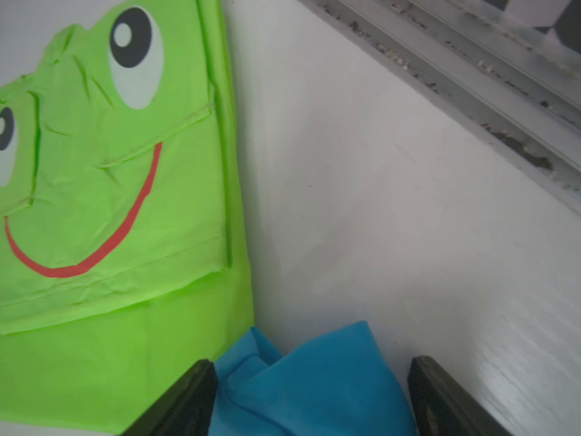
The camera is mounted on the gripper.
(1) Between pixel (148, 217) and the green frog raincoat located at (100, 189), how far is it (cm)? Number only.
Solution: 4.1
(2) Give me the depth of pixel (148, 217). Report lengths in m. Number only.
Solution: 0.126
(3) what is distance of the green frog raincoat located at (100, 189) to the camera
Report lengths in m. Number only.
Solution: 0.138
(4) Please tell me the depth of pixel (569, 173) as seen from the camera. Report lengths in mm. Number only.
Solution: 90
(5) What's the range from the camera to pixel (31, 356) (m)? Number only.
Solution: 0.144
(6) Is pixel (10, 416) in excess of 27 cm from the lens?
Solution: no
